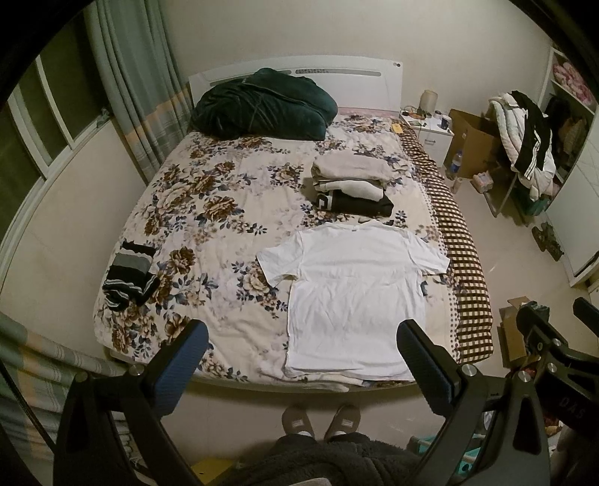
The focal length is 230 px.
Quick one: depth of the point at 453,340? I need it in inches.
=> 22.7 in.
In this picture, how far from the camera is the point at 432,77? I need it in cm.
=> 127.0 cm.
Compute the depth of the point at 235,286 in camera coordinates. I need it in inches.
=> 28.0 in.
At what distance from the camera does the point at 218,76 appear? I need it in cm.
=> 133.8 cm.
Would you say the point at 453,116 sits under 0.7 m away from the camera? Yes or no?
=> No.
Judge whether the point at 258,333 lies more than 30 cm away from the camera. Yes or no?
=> Yes.
